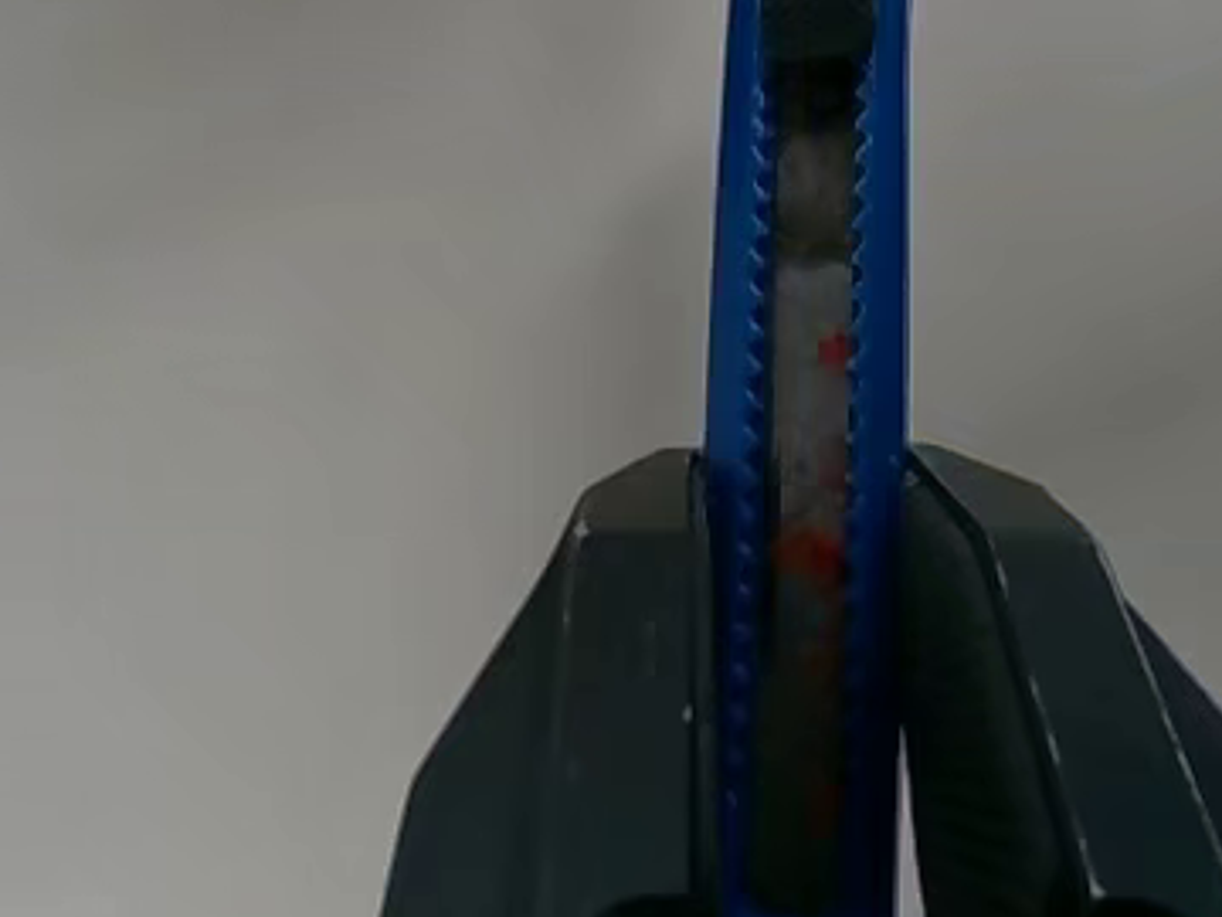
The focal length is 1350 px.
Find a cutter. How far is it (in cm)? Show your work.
Location: (816, 266)
Edges: (707, 376), (904, 383)
Apparent span = √((904 − 707)² + (383 − 376)²) = 197 px
Actual span ≈ 1.4 cm
Depth = focal length × actual span / apparent span = 1350 × 1.4 / 197 = 9.6 cm
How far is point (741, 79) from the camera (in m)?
0.103
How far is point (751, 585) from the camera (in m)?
0.088
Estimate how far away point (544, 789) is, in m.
0.063
